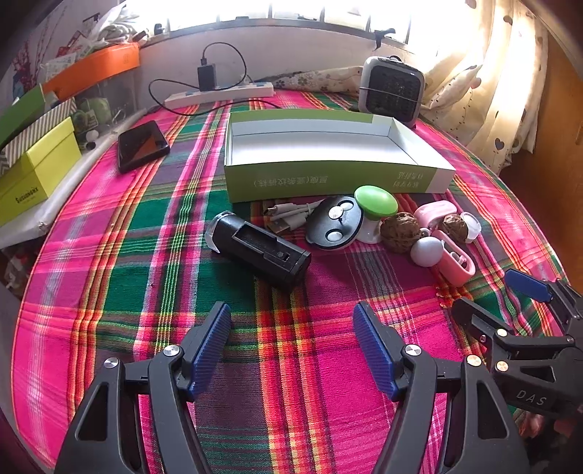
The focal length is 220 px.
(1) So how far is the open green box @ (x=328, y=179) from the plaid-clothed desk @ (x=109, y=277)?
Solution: About 19.3 centimetres, straight-line.
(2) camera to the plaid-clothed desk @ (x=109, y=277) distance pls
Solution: I'd say 12.8 centimetres.
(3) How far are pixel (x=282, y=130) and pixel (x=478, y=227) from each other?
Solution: About 26.2 centimetres apart.
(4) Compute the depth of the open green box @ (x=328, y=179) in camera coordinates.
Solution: I'd say 17.9 centimetres.
